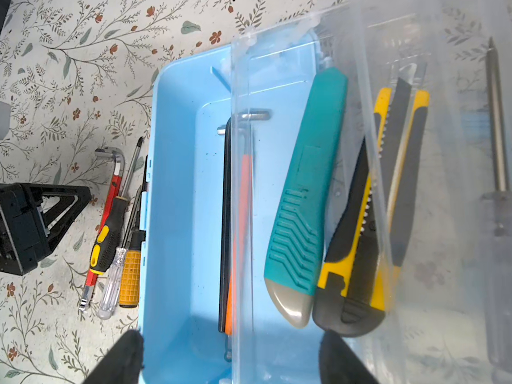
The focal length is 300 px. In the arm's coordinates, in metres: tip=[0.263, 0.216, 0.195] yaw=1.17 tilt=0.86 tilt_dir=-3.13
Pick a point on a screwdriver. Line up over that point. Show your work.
Screwdriver: pixel (505, 251)
Spot straight below the gripper: (296, 313)
Error right in the image ≈ 0.095 m
Error up in the image ≈ 0.029 m
Image right, in the arm's axes = (cos(yaw), sin(yaw)) = (cos(1.17), sin(1.17)) = (0.390, 0.921)
Image up, in the arm's axes = (-sin(yaw), cos(yaw)) = (-0.921, 0.390)
Move = error right · image right + error up · image up = 0.095 · (0.390, 0.921) + 0.029 · (-0.921, 0.390) = (0.010, 0.099) m
Target = tip + move = (0.263, 0.216) + (0.010, 0.099) = (0.273, 0.315) m
Length of the move = √(0.010² + 0.099²) = 0.100 m
Already lined up (within 0.02 m)? 0.100 ≥ 0.02, so no
